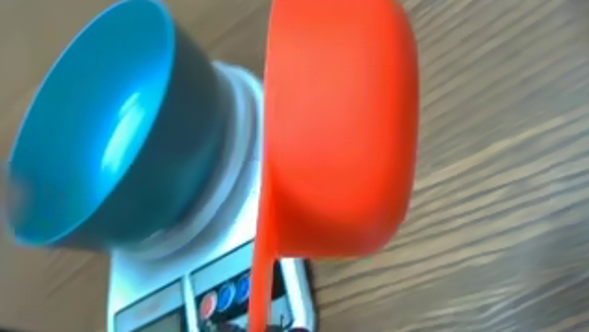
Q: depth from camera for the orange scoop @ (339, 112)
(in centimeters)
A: 9.3 cm
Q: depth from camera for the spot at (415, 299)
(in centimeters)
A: 29.2 cm
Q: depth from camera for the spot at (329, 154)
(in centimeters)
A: 9.3 cm
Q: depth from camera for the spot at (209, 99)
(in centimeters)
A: 34.7 cm
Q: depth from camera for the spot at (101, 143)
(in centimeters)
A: 44.1 cm
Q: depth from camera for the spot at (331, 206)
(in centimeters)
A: 9.5 cm
